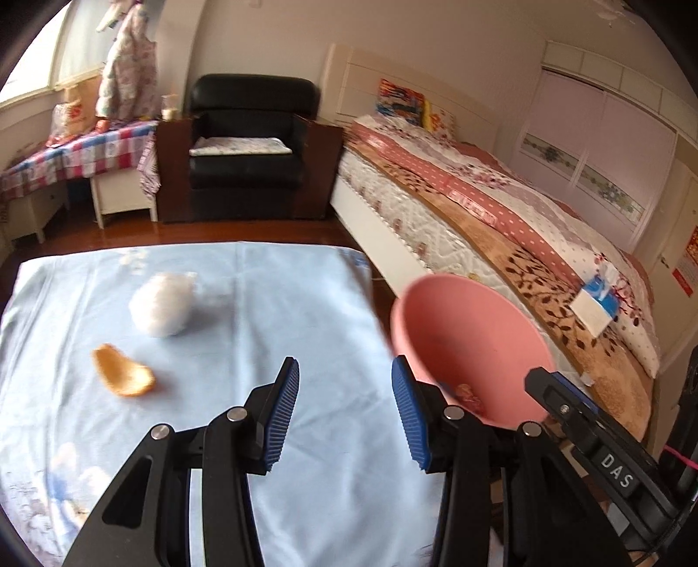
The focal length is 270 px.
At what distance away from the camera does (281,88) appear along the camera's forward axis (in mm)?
1296

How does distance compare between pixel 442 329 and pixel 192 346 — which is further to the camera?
pixel 442 329

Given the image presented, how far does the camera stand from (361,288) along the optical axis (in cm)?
32.0

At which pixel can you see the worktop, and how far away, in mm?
(279,305), 284 mm

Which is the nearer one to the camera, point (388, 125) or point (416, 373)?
point (416, 373)

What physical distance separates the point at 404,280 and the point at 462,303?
579 mm

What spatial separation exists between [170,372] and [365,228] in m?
1.05

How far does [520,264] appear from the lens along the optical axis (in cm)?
54.4

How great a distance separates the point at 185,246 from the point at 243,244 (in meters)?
0.08

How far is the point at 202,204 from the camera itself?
1131mm

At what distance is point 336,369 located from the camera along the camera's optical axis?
0.24 m

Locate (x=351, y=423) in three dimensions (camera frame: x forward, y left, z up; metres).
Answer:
(0.206, -0.003, -0.105)

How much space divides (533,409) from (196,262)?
43.8cm

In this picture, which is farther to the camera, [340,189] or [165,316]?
[340,189]

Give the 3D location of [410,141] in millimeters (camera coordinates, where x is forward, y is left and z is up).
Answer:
(1092, -295, 732)

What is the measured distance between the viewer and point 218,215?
120.5 centimetres

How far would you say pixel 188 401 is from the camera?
18.2 centimetres

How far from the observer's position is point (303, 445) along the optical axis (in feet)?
0.60
